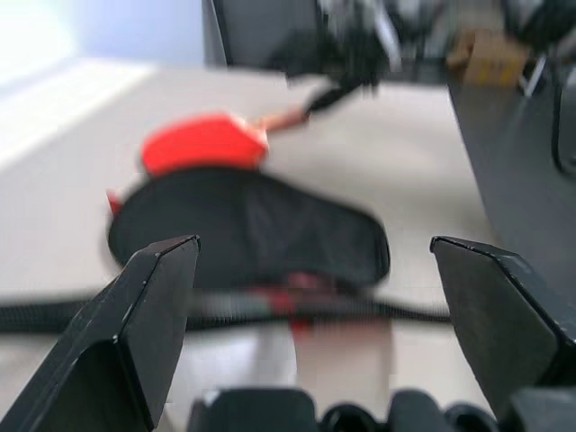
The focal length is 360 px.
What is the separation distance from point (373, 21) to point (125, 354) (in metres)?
0.35

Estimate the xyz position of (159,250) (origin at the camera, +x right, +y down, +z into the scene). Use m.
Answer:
(-0.029, 0.007, 0.081)

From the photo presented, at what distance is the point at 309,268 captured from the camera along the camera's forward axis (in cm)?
30.7

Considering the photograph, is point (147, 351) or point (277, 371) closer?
point (147, 351)

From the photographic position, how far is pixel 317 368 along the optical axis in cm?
24.9

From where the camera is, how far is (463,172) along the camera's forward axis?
44.8 cm

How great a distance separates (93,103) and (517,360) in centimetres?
69.8

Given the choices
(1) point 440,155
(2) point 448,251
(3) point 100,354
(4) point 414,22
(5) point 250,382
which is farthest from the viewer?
(1) point 440,155

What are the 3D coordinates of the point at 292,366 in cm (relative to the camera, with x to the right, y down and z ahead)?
(0.4, 10.4, 24.9)

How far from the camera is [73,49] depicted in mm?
771

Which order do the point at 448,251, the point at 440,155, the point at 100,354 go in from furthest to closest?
the point at 440,155, the point at 448,251, the point at 100,354

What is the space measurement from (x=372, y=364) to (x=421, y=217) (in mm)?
184

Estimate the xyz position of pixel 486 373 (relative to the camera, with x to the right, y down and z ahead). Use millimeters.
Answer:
(44, 34, 78)

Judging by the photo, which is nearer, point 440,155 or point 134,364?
point 134,364

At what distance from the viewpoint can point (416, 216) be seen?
37.9cm

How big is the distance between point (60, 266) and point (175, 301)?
0.30 metres

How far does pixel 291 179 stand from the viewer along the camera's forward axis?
1.410 feet

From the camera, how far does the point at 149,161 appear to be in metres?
0.44

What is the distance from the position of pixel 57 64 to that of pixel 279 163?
0.62 metres

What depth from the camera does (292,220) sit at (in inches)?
13.92

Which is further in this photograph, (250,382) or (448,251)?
(250,382)

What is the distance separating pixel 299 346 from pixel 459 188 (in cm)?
28.5

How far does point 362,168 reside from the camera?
44.9 centimetres
